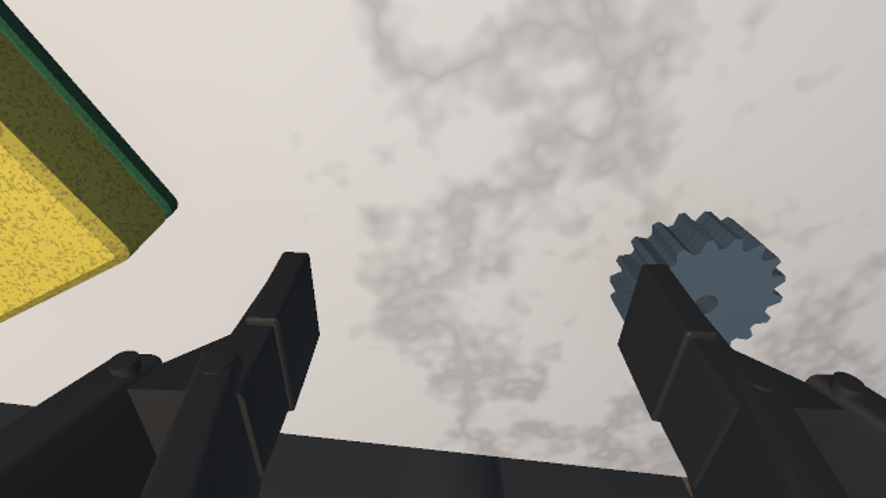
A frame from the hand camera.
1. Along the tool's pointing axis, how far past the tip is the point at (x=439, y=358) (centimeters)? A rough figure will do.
Approximately 2 centimeters.
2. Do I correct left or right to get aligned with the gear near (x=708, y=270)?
My answer: right.
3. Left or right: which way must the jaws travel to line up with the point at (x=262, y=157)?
From what I can see, left.
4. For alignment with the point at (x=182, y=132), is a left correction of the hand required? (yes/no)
Yes
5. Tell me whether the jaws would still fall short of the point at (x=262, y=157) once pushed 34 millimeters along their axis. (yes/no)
No
